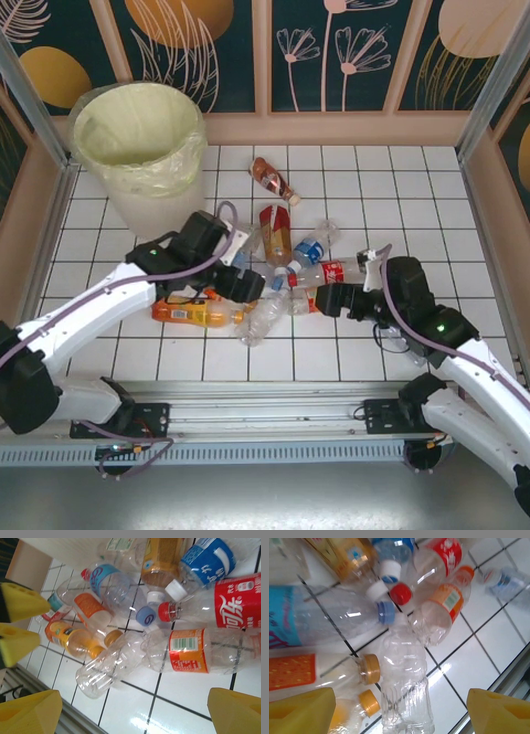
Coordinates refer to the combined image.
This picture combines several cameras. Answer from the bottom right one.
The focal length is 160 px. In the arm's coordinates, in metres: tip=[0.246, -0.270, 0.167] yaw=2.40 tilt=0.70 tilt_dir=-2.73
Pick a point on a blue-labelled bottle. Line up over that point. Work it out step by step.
Blue-labelled bottle: pixel (293, 619)
Going straight down, the gripper lands at: (370, 678)
Offset right in the image ≈ -0.082 m
Offset up in the image ≈ 0.061 m
Image right, in the arm's axes = (cos(yaw), sin(yaw)) = (cos(2.40), sin(2.40)) = (-0.737, 0.675)
Image up, in the arm's axes = (-sin(yaw), cos(yaw)) = (-0.675, -0.737)
Move = offset right × image right + offset up × image up = -0.082 × (-0.737, 0.675) + 0.061 × (-0.675, -0.737) = (0.019, -0.100) m
Target = tip + move = (0.246, -0.270) + (0.019, -0.100) = (0.265, -0.370) m
Length of the move = √(0.019² + (-0.100)²) = 0.102 m
Already lined up (within 0.02 m)? 0.102 ≥ 0.02, so no
